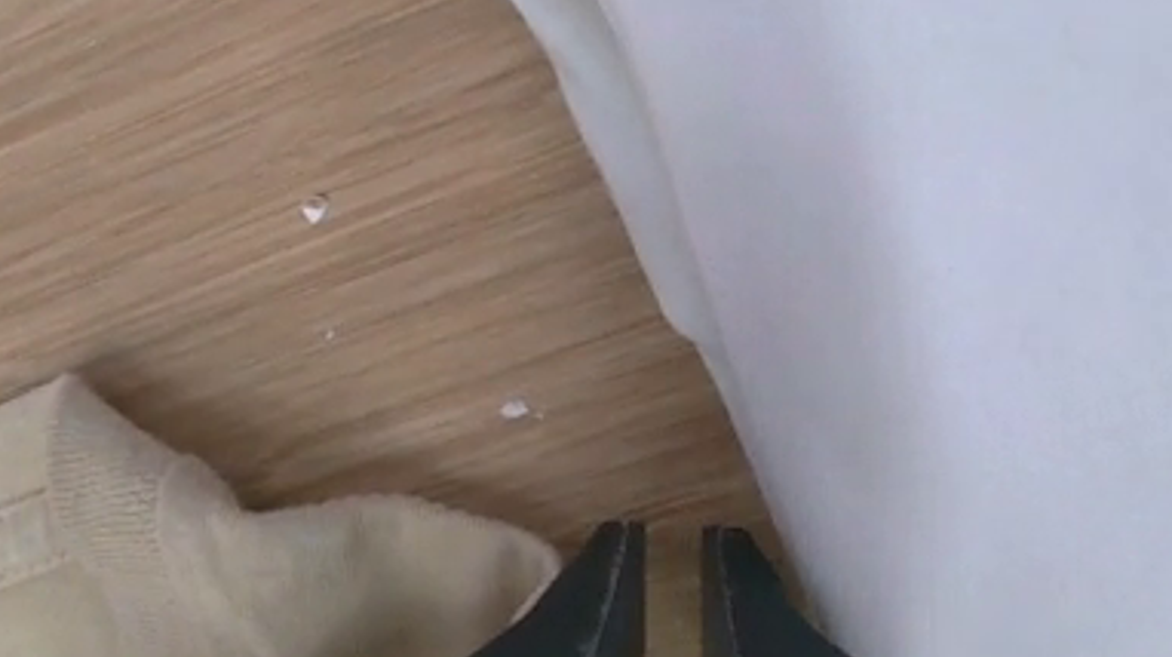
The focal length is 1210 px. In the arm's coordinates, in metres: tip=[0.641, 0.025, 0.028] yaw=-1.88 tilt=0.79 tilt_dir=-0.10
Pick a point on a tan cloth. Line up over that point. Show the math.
Tan cloth: at (26, 560)
Where the gripper would land: (671, 546)
Error right in the picture ≈ -0.092 m
Error up in the picture ≈ -0.007 m
Picture right, in the arm's axes = (cos(yaw), sin(yaw)) = (cos(-1.88), sin(-1.88)) = (-0.304, -0.953)
Picture up, in the arm's axes = (-sin(yaw), cos(yaw)) = (0.953, -0.304)
Move = error right × picture right + error up × picture up = -0.092 × (-0.304, -0.953) + (-0.007) × (0.953, -0.304) = (0.021, 0.090) m
New position = tip + move = (0.641, 0.025) + (0.021, 0.090) = (0.662, 0.115) m
Distance to move = √(0.021² + 0.090²) = 0.092 m
Lined up already (within 0.02 m)? 0.092 ≥ 0.02, so no
